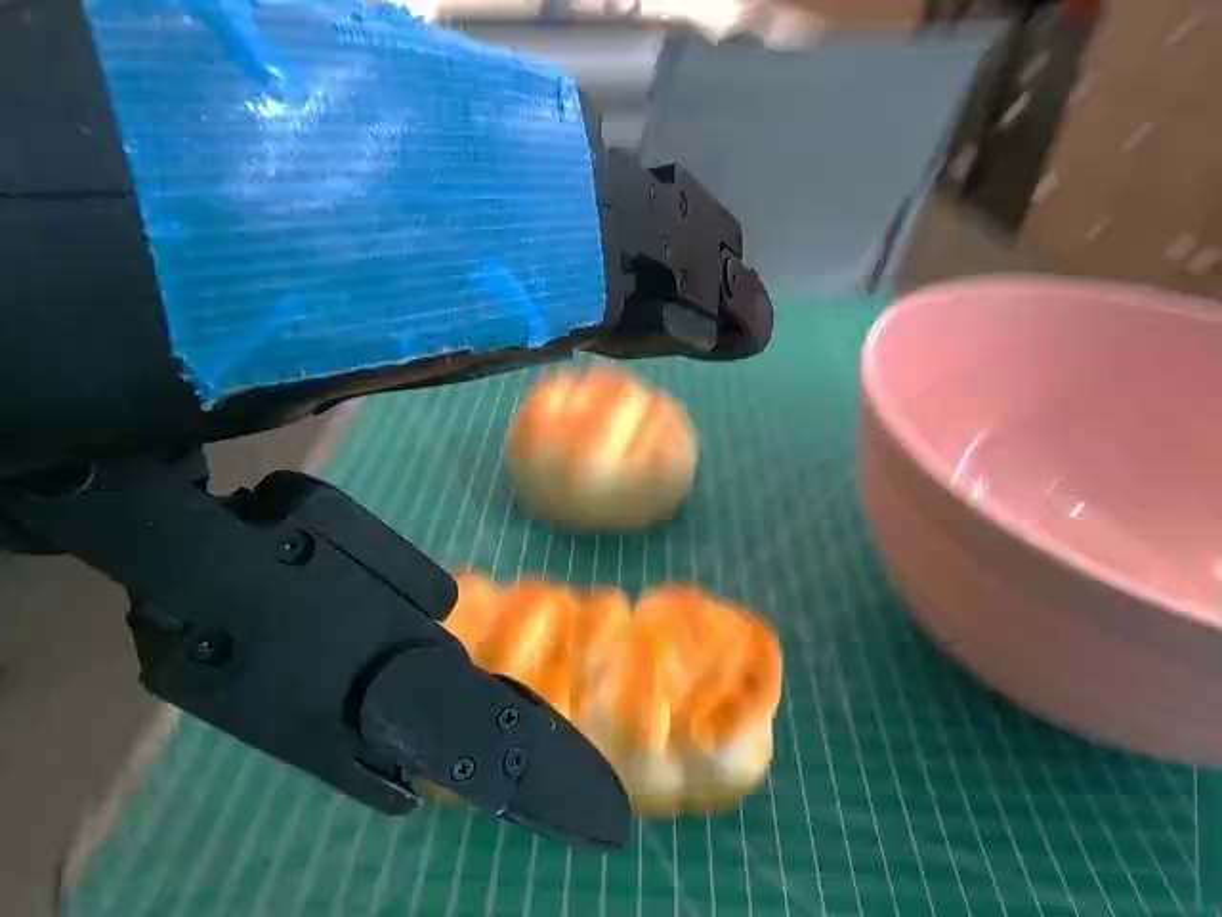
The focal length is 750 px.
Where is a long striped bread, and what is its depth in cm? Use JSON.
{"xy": [640, 684], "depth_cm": 19.8}
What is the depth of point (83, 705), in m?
0.23
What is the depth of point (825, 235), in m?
1.08
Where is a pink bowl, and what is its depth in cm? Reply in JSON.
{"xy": [1064, 501], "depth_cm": 30.8}
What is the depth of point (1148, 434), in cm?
30.2
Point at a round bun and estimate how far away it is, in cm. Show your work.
Location: (602, 446)
Edges: (506, 448), (697, 448)
Size in pixels = 697 − 506 = 191 px
Physical size ≈ 7.8 cm
Depth = focal length × physical size / size in pixels = 750 × 7.8 / 191 = 30.6 cm
